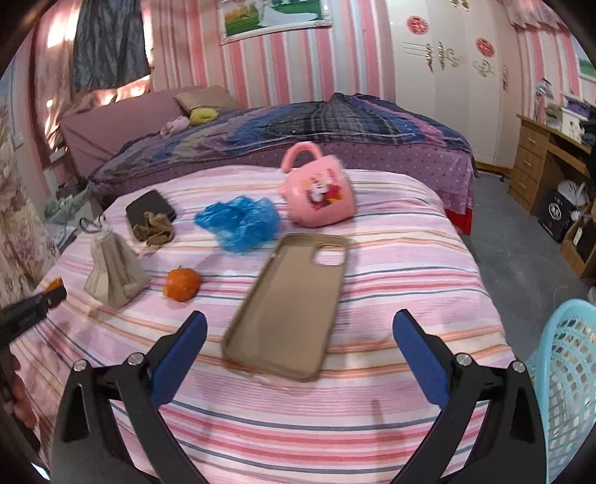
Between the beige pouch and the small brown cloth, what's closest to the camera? The beige pouch.
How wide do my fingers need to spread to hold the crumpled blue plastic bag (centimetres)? 7.5 centimetres.
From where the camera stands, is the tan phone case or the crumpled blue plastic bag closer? The tan phone case.
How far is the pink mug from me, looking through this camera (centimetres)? 23.5 centimetres.
